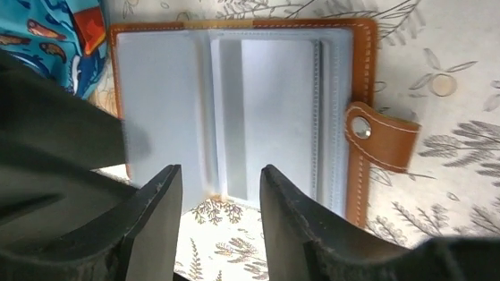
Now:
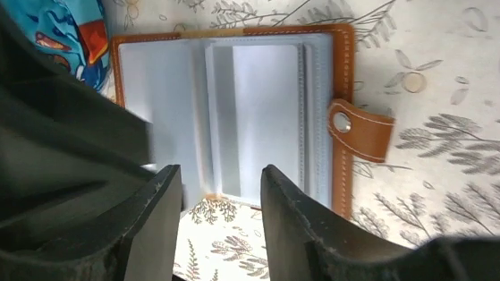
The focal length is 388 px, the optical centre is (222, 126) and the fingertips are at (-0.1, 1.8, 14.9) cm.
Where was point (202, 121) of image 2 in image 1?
[206, 119]
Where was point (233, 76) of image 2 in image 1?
[242, 73]
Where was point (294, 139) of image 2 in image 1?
[307, 143]
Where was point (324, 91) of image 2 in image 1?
[341, 92]
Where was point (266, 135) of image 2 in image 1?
[276, 137]
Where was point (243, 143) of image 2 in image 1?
[251, 145]
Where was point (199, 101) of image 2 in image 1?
[203, 98]
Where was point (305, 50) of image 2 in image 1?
[322, 47]
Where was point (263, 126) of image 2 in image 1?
[273, 128]
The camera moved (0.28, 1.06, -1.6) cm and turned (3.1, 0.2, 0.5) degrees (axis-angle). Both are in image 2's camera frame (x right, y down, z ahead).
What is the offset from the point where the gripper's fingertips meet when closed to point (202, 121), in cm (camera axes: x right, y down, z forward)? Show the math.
Same point in image 1: (206, 119)
Lens distortion: small
Corrected for the turn = (206, 119) rotated by (-3.1, -0.2, -0.5) degrees = (205, 140)
Parallax in y = 140 - 121 = 19 px
Pixels from centre = 140 - 126 = 14 px
Depth = (focal length * move down - pixels from centre * move ahead) / parallax = (388 * 1.06 - 14 * (-1.6)) / 19 = (411.28 - (-22.4)) / 19 = 433.68 / 19 = 22.8 cm
Right of the camera = (x - centre x) * depth / focal length = (202 - 222) * 22.8 / 388 = -1.2 cm
Down from the camera = (y - centre y) * depth / focal length = (121 - 126) * 22.8 / 388 = -0.3 cm
Offset = (right, down, depth) - fingertips = (-1.2, -0.3, 22.8) - (-0.1, 1.8, 14.9) = (-1.1, -2.1, 7.9) cm
Between the fingers? no
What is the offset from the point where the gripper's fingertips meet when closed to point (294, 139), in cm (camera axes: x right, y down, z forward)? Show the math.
Same point in image 1: (307, 143)
Lens distortion: small
Corrected for the turn = (307, 143) rotated by (-3.1, -0.2, -0.5) degrees = (306, 163)
Parallax in y = 163 - 139 = 24 px
Pixels from centre = 163 - 126 = 37 px
Depth = (focal length * move down - pixels from centre * move ahead) / parallax = (388 * 1.06 - 37 * (-1.6)) / 24 = (411.28 - (-59.2)) / 24 = 470.48 / 24 = 19.6 cm
Right of the camera = (x - centre x) * depth / focal length = (294 - 222) * 19.6 / 388 = 3.6 cm
Down from the camera = (y - centre y) * depth / focal length = (139 - 126) * 19.6 / 388 = 0.7 cm
Offset = (right, down, depth) - fingertips = (3.6, 0.7, 19.6) - (-0.1, 1.8, 14.9) = (3.7, -1.1, 4.7) cm
Between the fingers? no
